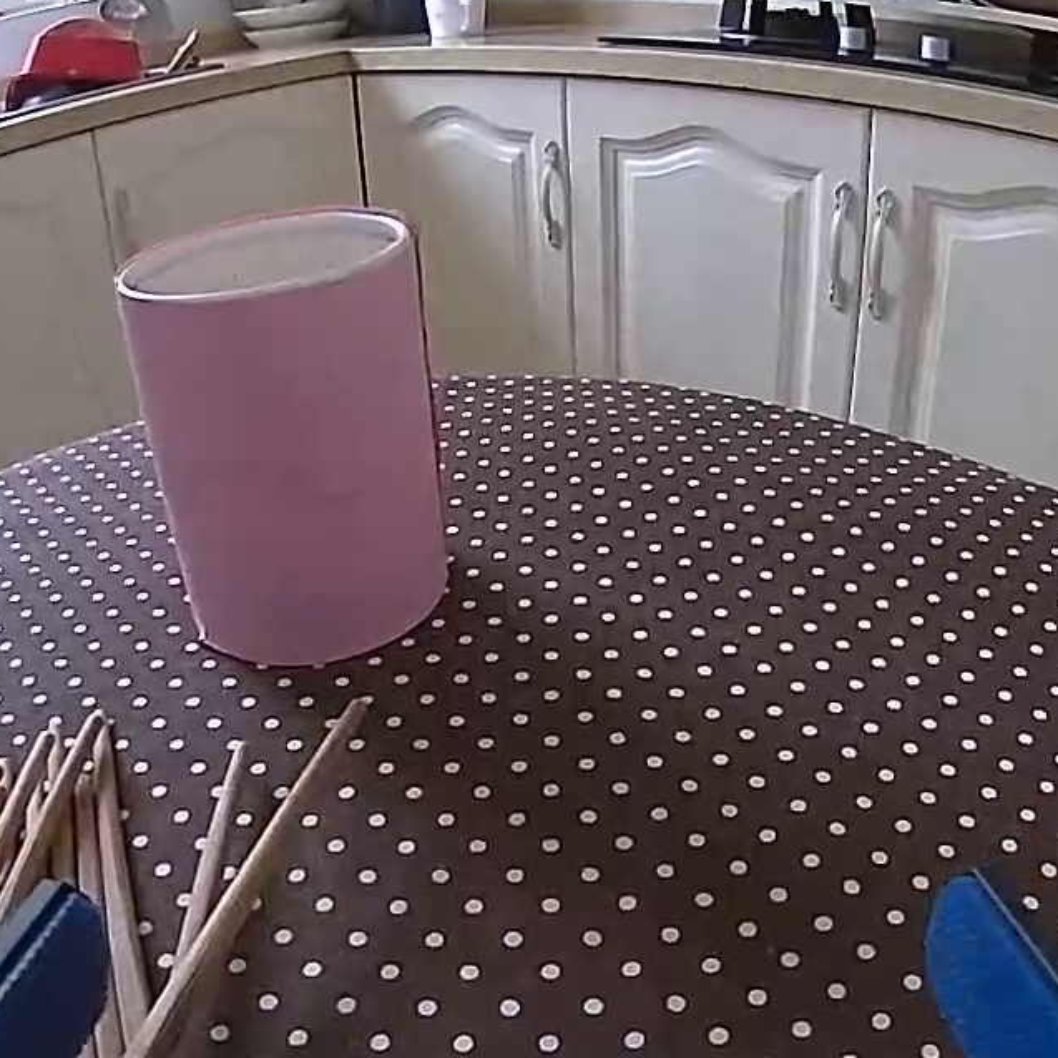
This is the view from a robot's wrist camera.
> Estimate the true distance between the wooden chopstick @ (175,1012) and the pink cup @ (276,337).
152 millimeters
> How wide does the pink cup measure?
76 millimeters
> From this vantage point, how far off is the wooden chopstick @ (175,1012)?
174 millimeters
> Say the depth of the pink cup.
234 millimeters
